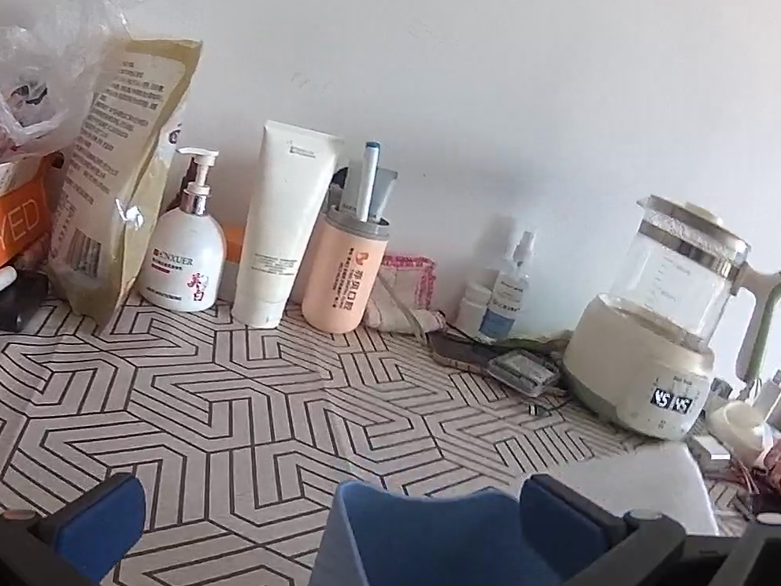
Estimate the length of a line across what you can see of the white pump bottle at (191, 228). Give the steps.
Actual size ~ 14.3 cm
Opposite edges: (173, 311), (208, 151)
Size in the image = sqrt((208 - 173)**2 + (311 - 151)**2) = 164 px
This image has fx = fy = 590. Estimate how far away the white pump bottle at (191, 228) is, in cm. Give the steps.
Depth = focal length * actual size / size in the image = 590 * 14.3 / 164 = 51.4 cm
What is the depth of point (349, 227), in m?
0.52
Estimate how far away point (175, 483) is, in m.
0.31
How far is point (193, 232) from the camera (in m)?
0.49
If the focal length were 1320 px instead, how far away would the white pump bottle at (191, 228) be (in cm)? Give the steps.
Depth = focal length * actual size / size in the image = 1320 * 14.3 / 164 = 115.1 cm
